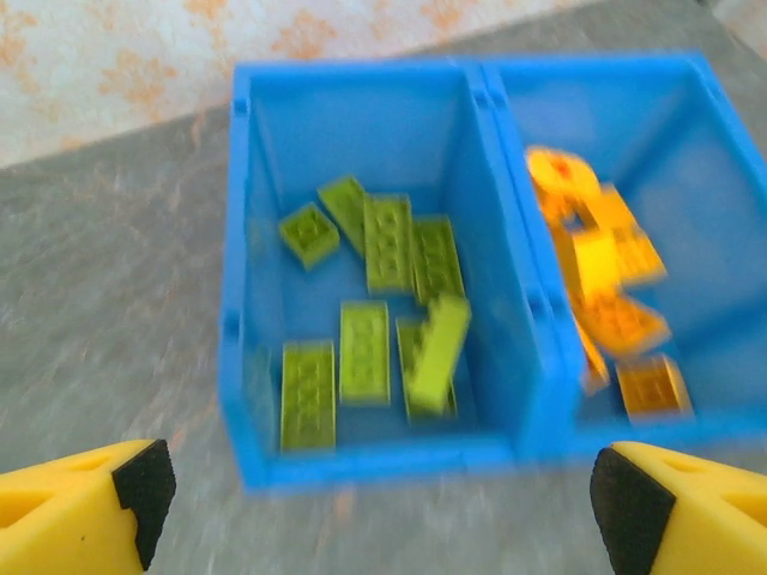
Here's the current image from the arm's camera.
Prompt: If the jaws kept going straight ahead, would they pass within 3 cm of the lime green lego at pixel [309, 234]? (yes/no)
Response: no

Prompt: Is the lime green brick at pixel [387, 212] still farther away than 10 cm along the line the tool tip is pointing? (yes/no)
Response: yes

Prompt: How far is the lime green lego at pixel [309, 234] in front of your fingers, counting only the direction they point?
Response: The lime green lego at pixel [309, 234] lies ahead of the gripper tips, along the gripper axis, by 25.3 cm.

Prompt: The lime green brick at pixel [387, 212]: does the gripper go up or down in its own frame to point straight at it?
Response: To aim directly at the lime green brick at pixel [387, 212], the end effector must shift, in its own frame, down.

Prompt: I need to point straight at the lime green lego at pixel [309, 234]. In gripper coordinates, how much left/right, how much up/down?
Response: The sideways and vertical offset from the gripper's axis to the lime green lego at pixel [309, 234] is 5.4 cm to the left and 4.1 cm down.

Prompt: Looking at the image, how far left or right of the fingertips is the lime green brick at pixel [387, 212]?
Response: The lateral offset of the lime green brick at pixel [387, 212] from the gripper fingertips is 0.2 cm to the right.

